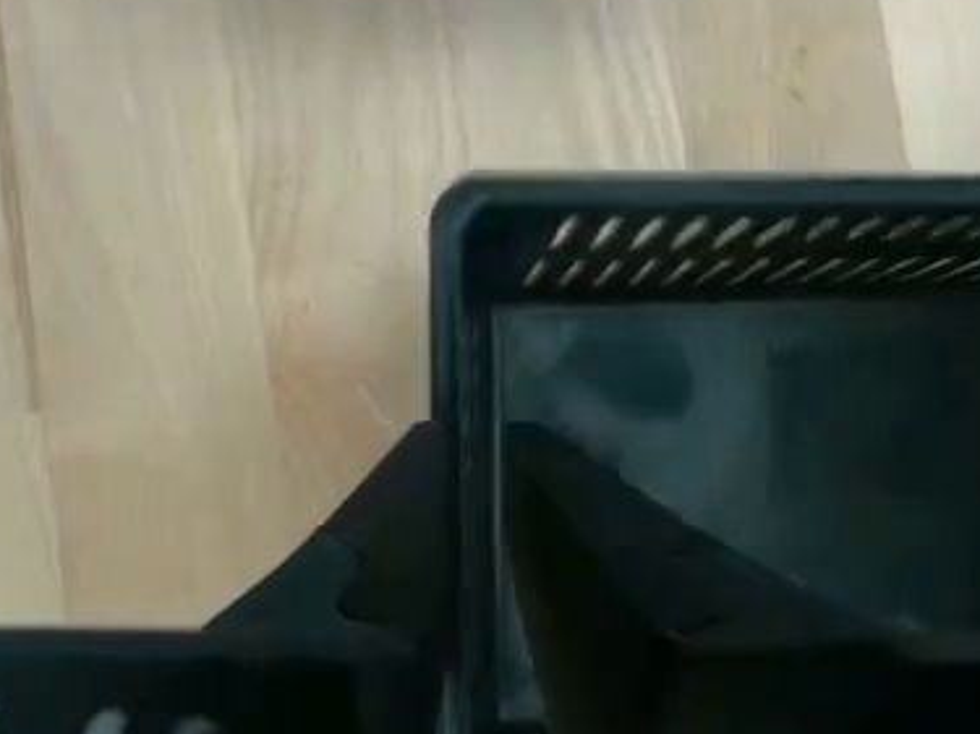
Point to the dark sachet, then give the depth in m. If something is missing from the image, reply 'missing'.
missing
